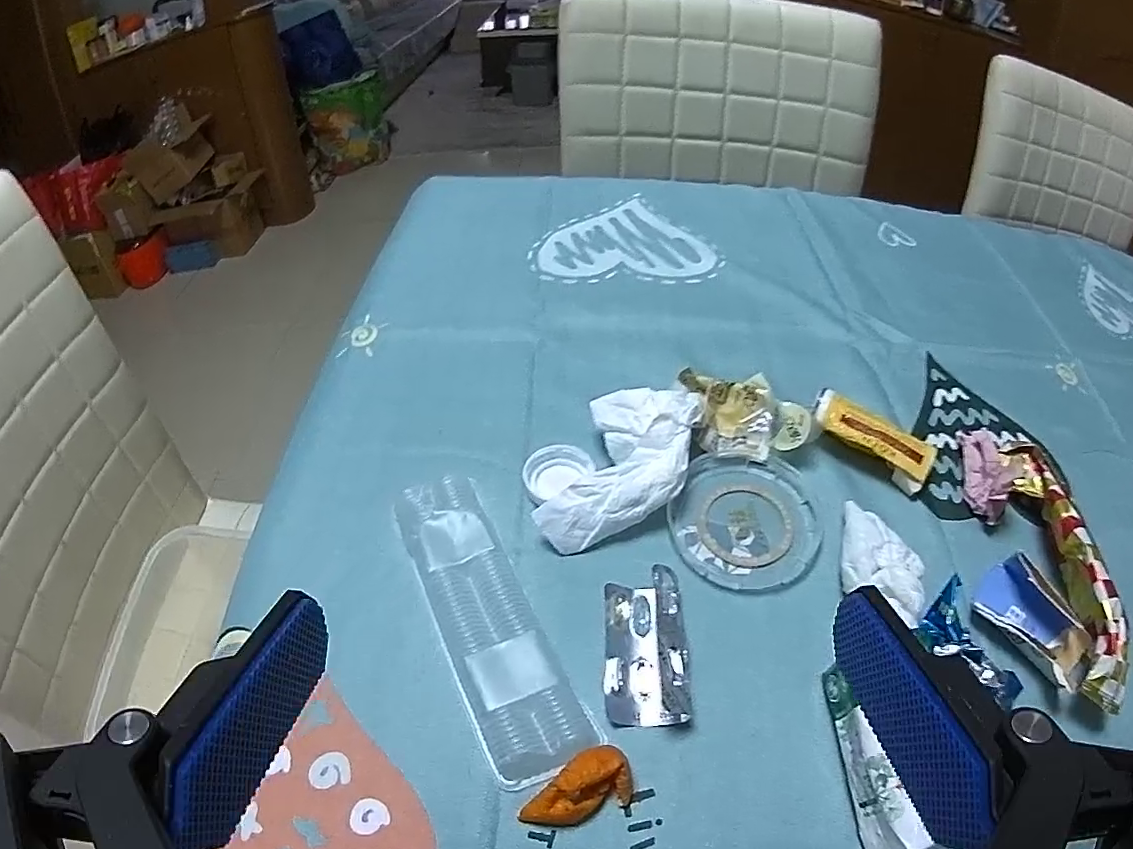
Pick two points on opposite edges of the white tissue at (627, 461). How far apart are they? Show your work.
Physical size: about 10.3 cm
Endpoints: (579, 551), (665, 390)
Apparent size = sqrt((665 - 579)^2 + (551 - 390)^2) = 183 px
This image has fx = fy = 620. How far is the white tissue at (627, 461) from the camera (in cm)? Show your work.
Distance from the camera = focal length * physical size / apparent size = 620 * 10.3 / 183 = 34.9 cm
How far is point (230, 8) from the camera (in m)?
1.526
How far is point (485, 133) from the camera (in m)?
2.644
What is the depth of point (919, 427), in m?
0.379
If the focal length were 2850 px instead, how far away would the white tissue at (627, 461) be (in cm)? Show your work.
Distance from the camera = focal length * physical size / apparent size = 2850 * 10.3 / 183 = 160.4 cm
